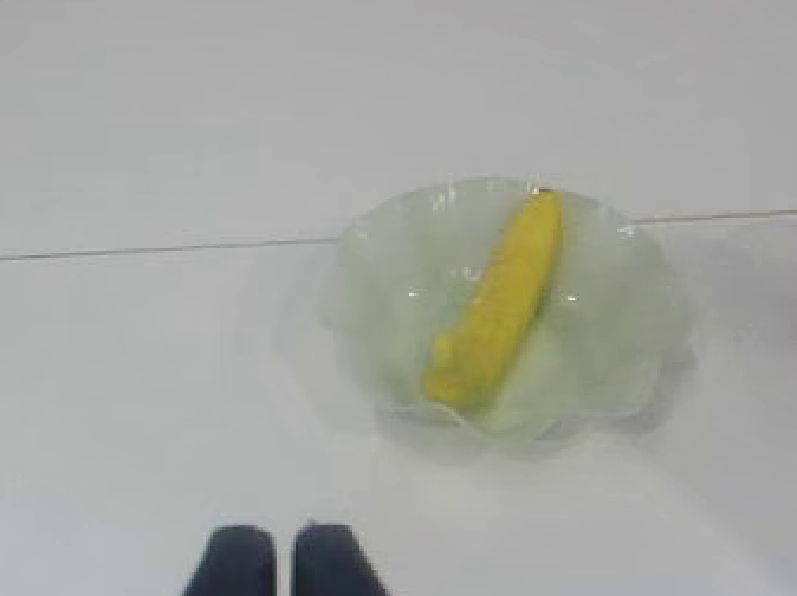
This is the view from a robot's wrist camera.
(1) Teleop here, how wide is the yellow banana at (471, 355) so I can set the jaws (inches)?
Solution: The width of the yellow banana at (471, 355) is 1.5 in.
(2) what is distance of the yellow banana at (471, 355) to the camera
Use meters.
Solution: In camera coordinates, the yellow banana at (471, 355) has a depth of 0.671 m.
